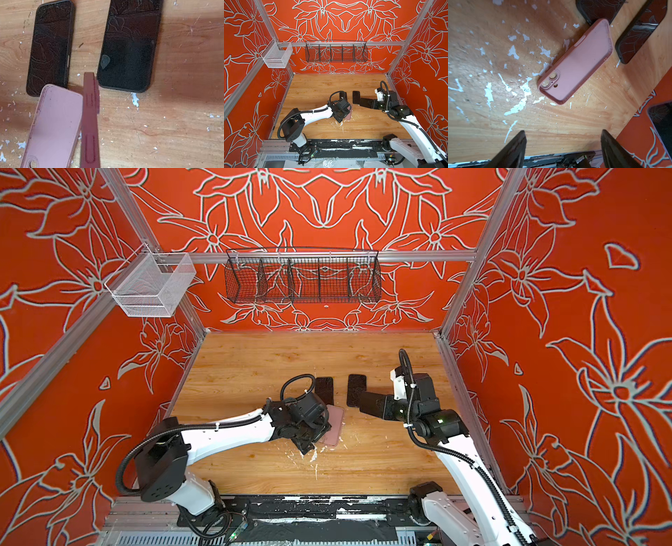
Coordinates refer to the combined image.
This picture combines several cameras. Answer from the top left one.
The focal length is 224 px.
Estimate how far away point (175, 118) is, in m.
0.27
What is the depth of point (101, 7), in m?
0.34
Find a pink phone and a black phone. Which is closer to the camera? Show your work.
Pink phone: at (91, 156), depth ≈ 8.6 cm
Black phone: at (51, 45), depth ≈ 35.8 cm
Compare the depths: 8.6 < 35.8
Closer: pink phone
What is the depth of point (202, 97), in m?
0.26
